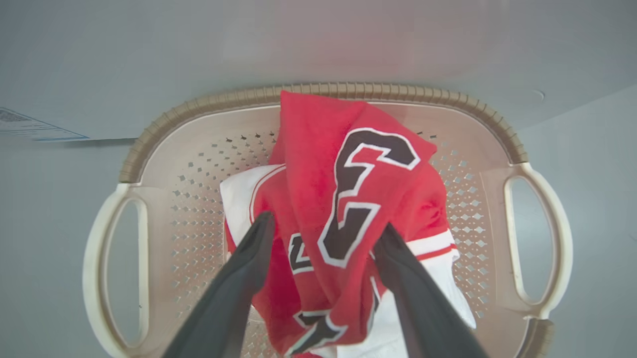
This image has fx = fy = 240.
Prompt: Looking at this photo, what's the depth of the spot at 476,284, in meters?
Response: 0.19 meters

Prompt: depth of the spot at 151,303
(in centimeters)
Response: 16 centimeters

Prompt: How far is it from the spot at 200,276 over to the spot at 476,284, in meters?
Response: 0.23 meters

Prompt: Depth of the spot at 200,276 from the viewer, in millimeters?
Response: 222 millimeters

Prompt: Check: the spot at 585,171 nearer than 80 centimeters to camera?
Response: Yes

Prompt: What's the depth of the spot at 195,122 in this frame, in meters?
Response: 0.17 meters

